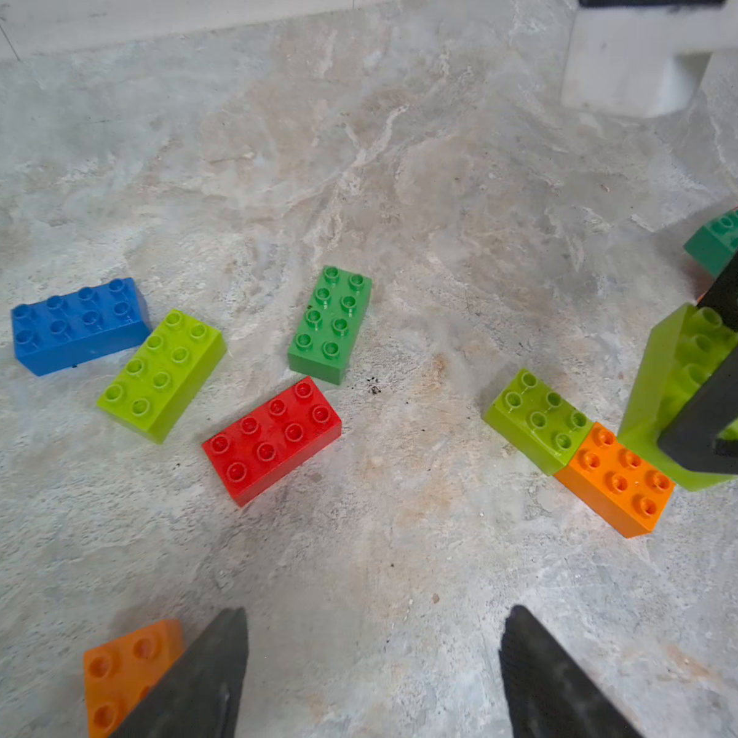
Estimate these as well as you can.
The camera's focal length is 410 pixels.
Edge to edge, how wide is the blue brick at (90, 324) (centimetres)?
4 centimetres
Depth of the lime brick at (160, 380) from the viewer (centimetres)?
21 centimetres
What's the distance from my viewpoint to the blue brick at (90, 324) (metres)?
0.22 metres
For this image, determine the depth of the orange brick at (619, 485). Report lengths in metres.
0.20 metres
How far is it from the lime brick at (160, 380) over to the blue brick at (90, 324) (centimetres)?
5 centimetres
